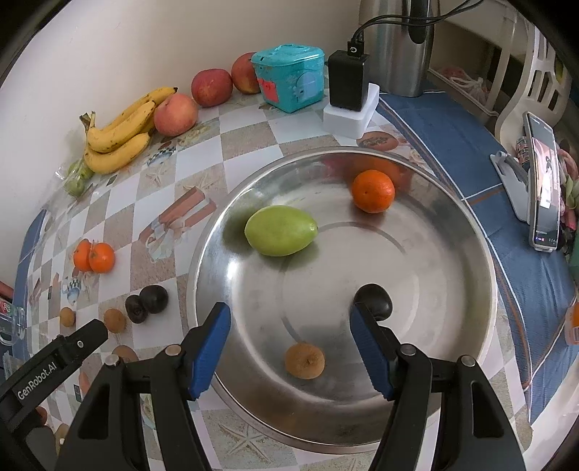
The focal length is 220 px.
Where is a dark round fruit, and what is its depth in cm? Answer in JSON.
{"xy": [372, 295], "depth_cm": 13.9}
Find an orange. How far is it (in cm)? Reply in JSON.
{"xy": [372, 187], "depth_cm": 16.2}
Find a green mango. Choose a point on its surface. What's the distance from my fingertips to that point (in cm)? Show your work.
Where the fingertips would meet: pixel (290, 310), depth ~ 12.9 cm
Green mango: pixel (278, 231), depth ~ 15.8 cm
Ahead = object depth - fingertip depth = 15.8 - 12.9 = 2.9 cm
Right of the fingertips ~ -0.8 cm
Down from the fingertips ~ -4.9 cm
Total distance = sqrt(ahead**2 + right**2 + down**2) = sqrt(2.9**2 + (-0.8)**2 + (-4.9)**2) = 5.7 cm
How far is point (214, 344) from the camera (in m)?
0.088
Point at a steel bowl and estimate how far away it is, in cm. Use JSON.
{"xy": [425, 249], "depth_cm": 16.5}
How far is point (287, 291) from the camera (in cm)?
17.2
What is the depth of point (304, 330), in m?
0.158
